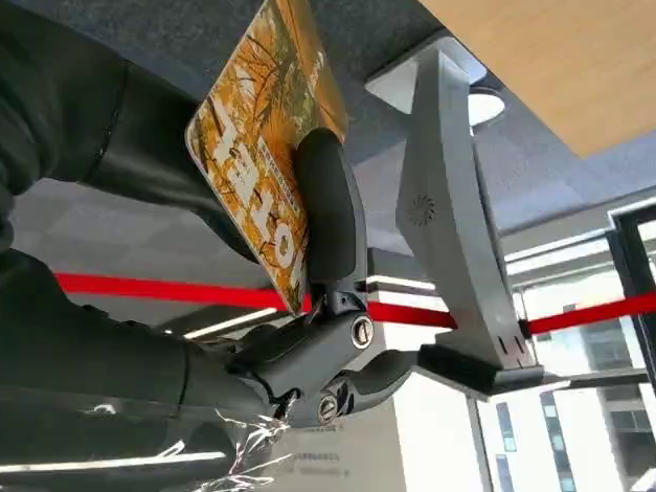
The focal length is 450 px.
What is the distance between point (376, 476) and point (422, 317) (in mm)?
2154

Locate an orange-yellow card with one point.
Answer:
(257, 150)

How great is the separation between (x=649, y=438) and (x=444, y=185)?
2.728m

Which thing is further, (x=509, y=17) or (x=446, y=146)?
(x=446, y=146)

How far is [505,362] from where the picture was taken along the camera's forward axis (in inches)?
42.81

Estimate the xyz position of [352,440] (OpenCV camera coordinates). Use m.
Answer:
(0.163, 1.310, 3.039)

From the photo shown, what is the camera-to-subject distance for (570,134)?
48.8 cm

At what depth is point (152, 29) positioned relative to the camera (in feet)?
4.011

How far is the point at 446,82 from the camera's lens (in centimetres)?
137.1

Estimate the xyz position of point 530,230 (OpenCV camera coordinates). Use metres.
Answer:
(1.484, -0.111, 3.293)

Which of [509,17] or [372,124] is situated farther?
[372,124]

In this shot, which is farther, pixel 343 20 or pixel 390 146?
pixel 390 146

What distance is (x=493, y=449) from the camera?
3.466 meters

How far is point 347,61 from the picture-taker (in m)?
1.425

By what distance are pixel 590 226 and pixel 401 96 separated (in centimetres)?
213.1

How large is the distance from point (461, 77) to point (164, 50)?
3.014 ft

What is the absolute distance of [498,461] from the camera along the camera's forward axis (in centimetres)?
343.9

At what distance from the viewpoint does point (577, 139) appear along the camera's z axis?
0.503 metres
